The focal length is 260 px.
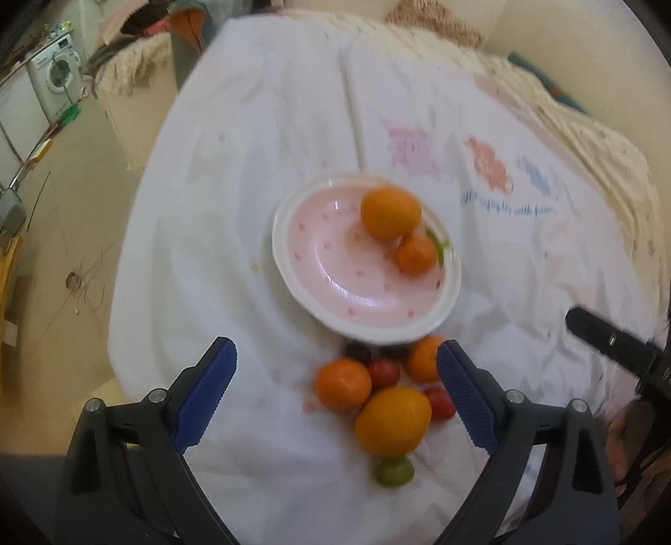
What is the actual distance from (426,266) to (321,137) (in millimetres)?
226

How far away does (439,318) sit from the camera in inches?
9.00

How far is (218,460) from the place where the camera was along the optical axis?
0.465ft

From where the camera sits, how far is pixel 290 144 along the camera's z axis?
31.0cm

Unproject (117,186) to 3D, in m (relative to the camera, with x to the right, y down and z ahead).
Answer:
(-0.925, -0.362, 0.775)

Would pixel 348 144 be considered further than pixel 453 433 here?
Yes

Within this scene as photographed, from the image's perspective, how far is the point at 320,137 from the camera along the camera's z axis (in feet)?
1.08

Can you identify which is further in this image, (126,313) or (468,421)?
(126,313)

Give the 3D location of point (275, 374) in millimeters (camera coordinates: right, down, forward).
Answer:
(-48, 81, 192)

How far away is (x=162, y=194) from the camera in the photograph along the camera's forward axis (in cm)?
24.2

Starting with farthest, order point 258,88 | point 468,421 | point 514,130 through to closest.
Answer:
point 514,130 > point 258,88 > point 468,421

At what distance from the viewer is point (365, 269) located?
0.27 m

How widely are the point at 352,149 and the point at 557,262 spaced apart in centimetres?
38.2

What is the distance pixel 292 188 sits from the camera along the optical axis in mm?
281

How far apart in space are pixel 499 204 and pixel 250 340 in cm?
40.6

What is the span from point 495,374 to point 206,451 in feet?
0.92

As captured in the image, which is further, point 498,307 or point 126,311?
point 498,307

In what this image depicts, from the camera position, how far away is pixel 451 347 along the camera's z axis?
0.10 m

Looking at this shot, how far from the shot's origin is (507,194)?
37.7 cm

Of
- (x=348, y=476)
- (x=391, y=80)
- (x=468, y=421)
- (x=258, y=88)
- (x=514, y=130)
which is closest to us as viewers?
(x=468, y=421)

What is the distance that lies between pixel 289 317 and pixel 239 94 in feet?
1.07

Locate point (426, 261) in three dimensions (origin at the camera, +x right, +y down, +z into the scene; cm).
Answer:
(9.2, -1.1, 25.2)

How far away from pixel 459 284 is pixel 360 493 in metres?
0.22
